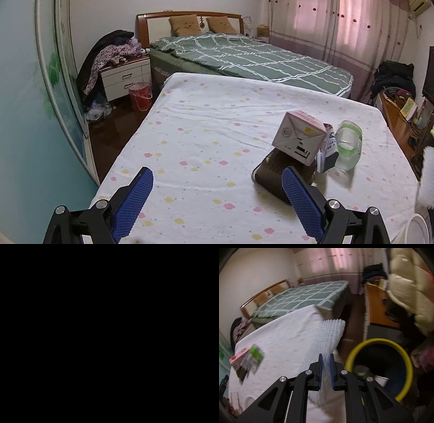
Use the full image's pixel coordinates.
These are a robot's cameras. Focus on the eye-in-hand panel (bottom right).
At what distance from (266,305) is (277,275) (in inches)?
55.87

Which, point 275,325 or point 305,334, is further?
point 275,325

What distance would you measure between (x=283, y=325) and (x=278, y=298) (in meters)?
2.00

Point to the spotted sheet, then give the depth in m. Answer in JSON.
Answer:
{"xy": [283, 334], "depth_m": 0.294}

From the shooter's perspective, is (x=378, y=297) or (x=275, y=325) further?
(x=378, y=297)

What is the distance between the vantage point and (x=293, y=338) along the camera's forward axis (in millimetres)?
267

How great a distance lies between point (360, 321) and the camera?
1.54 meters

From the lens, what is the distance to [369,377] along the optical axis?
0.212 feet

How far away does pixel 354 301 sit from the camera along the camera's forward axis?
7.131 feet

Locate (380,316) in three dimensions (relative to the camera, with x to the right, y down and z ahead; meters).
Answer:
(0.437, -0.156, 0.535)

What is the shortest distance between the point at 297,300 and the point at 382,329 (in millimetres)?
1226

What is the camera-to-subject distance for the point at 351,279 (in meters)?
2.12

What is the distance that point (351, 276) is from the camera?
2.03 metres

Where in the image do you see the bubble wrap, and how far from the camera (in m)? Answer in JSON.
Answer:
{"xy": [326, 345], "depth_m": 0.161}

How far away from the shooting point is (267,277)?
1616 mm

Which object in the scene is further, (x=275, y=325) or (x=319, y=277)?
(x=319, y=277)

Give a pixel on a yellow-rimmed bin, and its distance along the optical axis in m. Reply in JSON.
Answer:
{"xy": [379, 369], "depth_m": 0.286}

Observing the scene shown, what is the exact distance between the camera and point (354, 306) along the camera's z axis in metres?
1.97

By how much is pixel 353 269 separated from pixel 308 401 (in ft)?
9.67

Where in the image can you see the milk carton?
[239,359]

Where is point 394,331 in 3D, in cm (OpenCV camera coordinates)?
(50.4, -3.5, 43.9)
